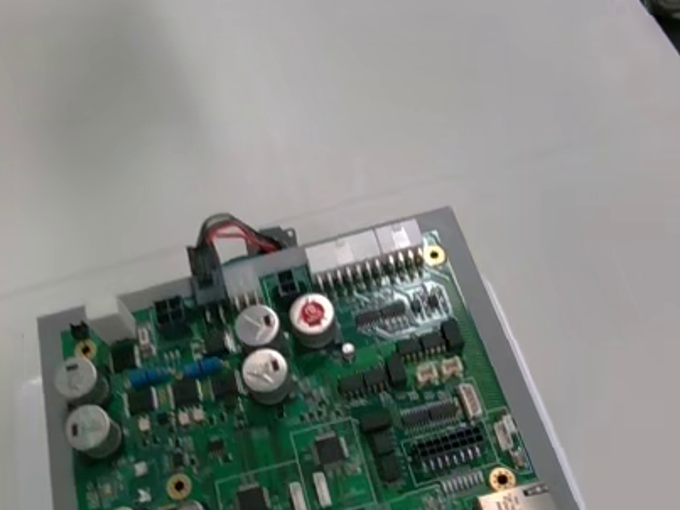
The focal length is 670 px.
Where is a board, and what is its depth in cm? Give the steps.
Pixel: (419, 499)
Endpoints: (78, 501), (501, 391)
Size in pixels = √((501 − 78)² + (501 − 391)²) = 437 px
Real size ≈ 16.9 cm
Distance from the camera = focal length × real size / size in pixels = 670 × 16.9 / 437 = 25.9 cm
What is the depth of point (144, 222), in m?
0.49
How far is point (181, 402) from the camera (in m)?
0.27
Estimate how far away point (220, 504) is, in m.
0.25
